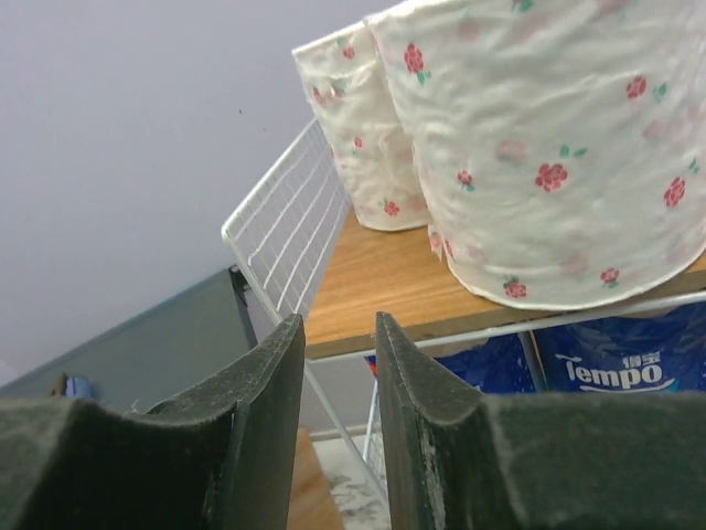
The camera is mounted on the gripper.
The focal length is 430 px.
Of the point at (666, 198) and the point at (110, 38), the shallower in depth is the point at (666, 198).
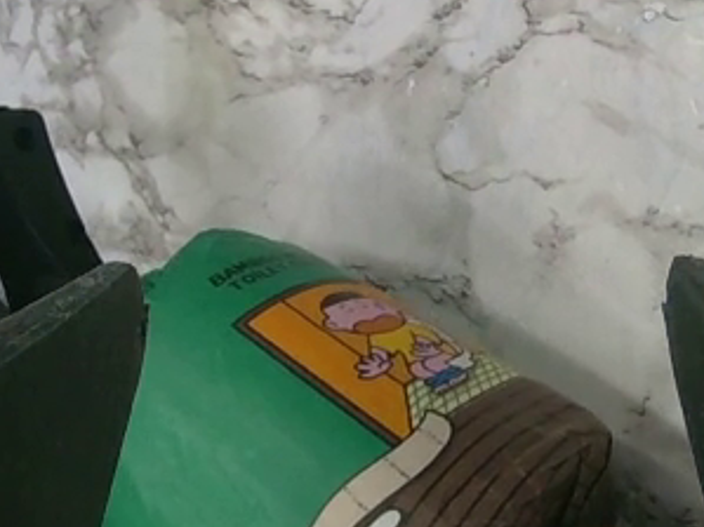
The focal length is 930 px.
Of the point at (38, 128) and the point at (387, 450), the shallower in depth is the point at (387, 450).
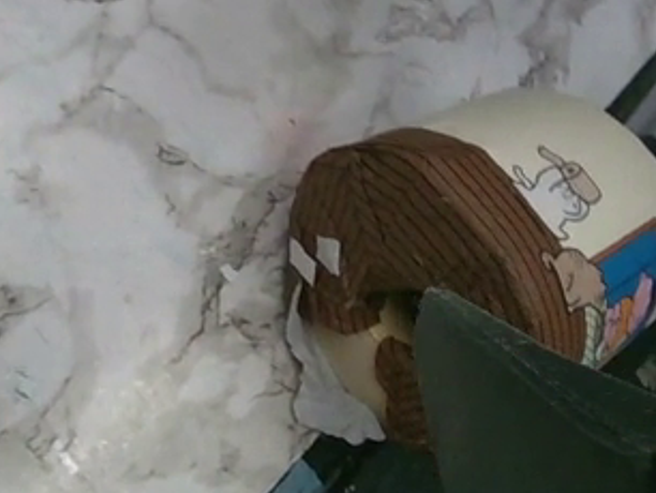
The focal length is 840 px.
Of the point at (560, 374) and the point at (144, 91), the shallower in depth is the point at (560, 374).
